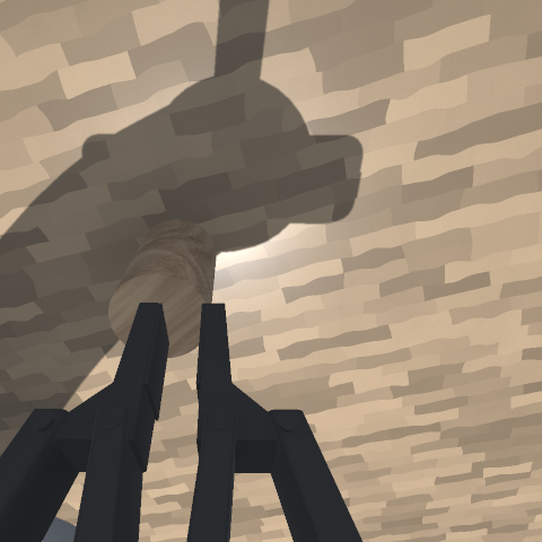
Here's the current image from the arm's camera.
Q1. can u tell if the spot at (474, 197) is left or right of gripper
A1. right

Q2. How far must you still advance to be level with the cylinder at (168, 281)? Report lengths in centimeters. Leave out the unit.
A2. 1.5

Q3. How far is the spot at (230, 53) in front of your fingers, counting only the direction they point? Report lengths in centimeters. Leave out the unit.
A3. 8.5

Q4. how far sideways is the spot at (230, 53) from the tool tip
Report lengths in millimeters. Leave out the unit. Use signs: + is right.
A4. 14

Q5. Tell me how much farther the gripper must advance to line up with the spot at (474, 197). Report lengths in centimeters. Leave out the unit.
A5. 6.9

